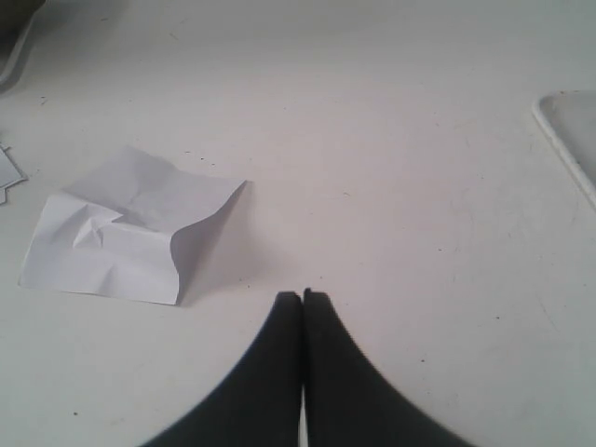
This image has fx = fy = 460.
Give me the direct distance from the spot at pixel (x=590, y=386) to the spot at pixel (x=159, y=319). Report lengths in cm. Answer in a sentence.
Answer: A string stretched from the spot at pixel (x=590, y=386) to the spot at pixel (x=159, y=319) would measure 23.1 centimetres.
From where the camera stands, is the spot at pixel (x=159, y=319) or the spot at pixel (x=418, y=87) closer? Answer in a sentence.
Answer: Of the spot at pixel (x=418, y=87) and the spot at pixel (x=159, y=319), the one nearer the lens is the spot at pixel (x=159, y=319).
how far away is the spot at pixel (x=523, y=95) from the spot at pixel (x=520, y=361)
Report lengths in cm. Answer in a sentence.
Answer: A string stretched from the spot at pixel (x=520, y=361) to the spot at pixel (x=523, y=95) would measure 28.2 centimetres.
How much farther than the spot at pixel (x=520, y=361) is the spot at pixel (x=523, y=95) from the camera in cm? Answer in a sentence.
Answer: The front-to-back separation from the spot at pixel (x=520, y=361) back to the spot at pixel (x=523, y=95) is 19.1 centimetres.
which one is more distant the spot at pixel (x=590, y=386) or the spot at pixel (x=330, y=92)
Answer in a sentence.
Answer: Seen from the camera, of the spot at pixel (x=590, y=386) and the spot at pixel (x=330, y=92) the further one is the spot at pixel (x=330, y=92).
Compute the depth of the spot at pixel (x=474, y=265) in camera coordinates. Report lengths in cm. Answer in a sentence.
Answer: The camera sees the spot at pixel (x=474, y=265) at a depth of 29.0 centimetres.
